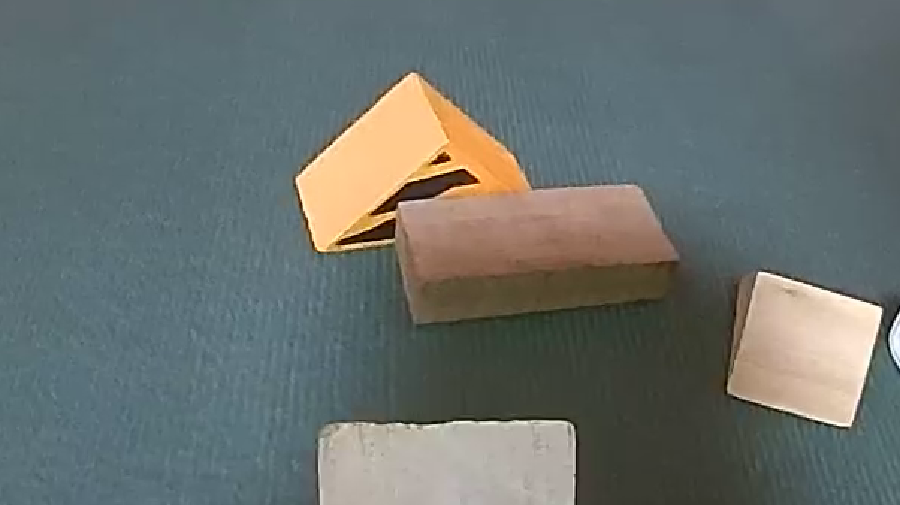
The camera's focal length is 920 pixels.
Operator: Report the longest visible dimension of the brown block near (x=550, y=250). [meters]
Robot: ~0.060 m.
